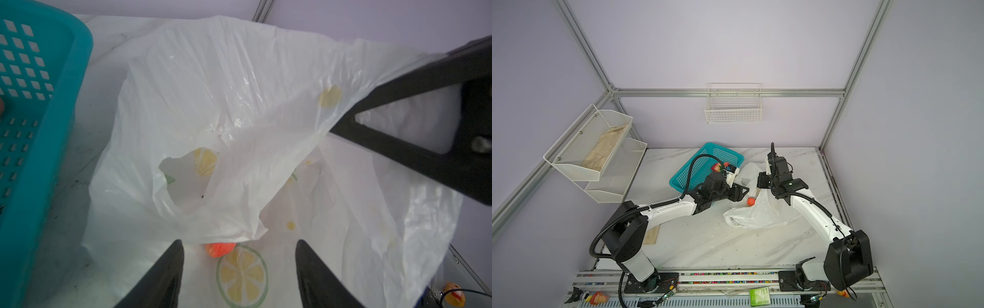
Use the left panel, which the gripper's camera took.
Along the gripper's pointing direction, would the red-orange fake fruit @ (x=220, y=249) lie beyond a 0.04 m advance? Yes.
Which way to the red-orange fake fruit @ (x=220, y=249) from the tool tip, left or right? Left.
